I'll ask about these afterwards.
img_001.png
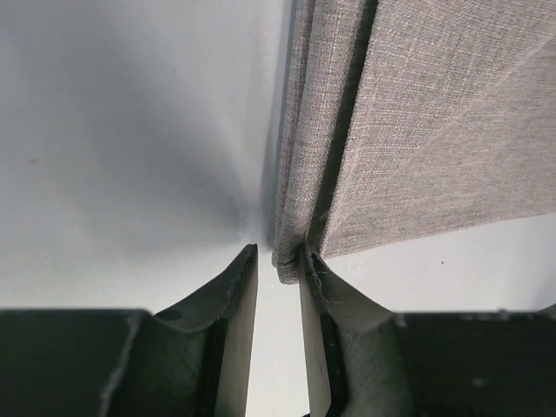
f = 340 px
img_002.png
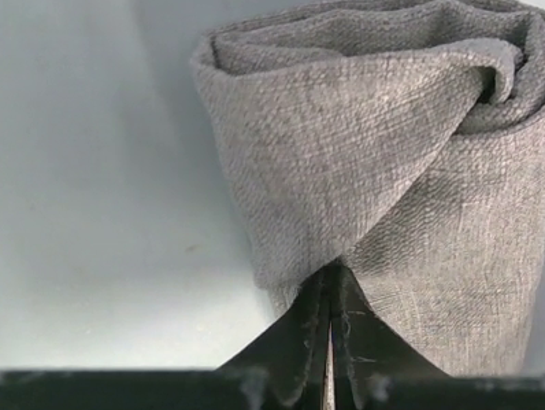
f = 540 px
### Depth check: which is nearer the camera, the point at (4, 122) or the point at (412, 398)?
the point at (412, 398)

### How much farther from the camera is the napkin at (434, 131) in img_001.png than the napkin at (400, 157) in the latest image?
6.7 centimetres

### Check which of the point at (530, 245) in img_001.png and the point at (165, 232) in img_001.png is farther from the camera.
the point at (530, 245) in img_001.png

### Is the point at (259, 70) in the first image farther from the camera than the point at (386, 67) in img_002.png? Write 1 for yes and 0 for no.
1

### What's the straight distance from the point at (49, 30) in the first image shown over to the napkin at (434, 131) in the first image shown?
around 15.7 centimetres

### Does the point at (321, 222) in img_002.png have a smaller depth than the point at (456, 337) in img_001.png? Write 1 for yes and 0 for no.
0

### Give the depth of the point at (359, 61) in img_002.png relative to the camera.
around 8.8 centimetres

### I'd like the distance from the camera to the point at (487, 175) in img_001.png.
around 20.2 centimetres

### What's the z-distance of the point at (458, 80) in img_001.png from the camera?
around 15.4 centimetres

